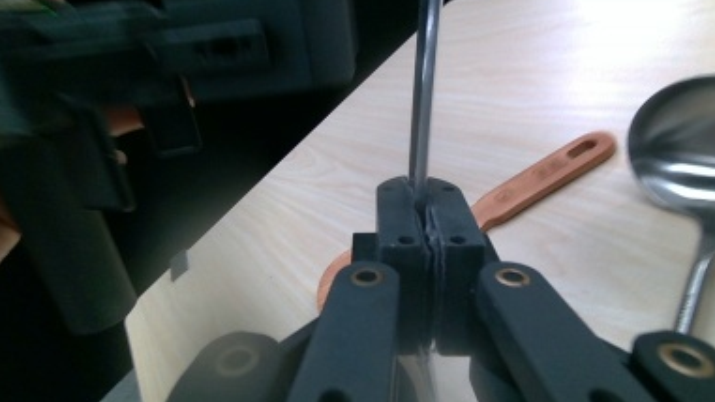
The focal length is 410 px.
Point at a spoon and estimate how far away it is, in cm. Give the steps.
Position in the image: (706, 143)
Opposite edges: (701, 76), (701, 282)
Size in the image = 282 - 76 = 206 px
Actual size: about 9.2 cm
Distance from the camera = focal length * actual size / size in the image = 410 * 9.2 / 206 = 18.3 cm
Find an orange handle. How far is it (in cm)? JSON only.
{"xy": [547, 175], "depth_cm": 25.4}
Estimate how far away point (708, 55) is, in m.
0.267
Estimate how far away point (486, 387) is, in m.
0.069
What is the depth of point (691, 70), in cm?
26.5
